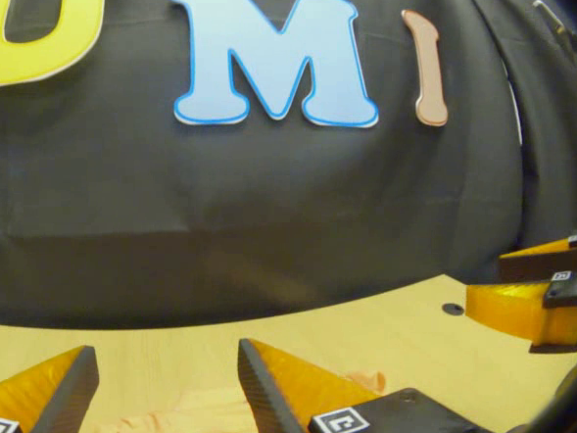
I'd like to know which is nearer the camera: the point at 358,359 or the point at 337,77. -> the point at 358,359
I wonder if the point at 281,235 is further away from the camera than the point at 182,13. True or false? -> true
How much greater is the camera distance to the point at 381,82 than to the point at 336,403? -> around 0.520 m
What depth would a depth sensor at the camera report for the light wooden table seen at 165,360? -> around 0.385 m
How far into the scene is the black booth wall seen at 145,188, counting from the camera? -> around 0.418 m
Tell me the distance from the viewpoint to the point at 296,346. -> around 0.470 m
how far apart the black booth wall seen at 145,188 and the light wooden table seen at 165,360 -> around 0.294 m
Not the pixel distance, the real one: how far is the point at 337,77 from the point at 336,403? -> around 0.586 m
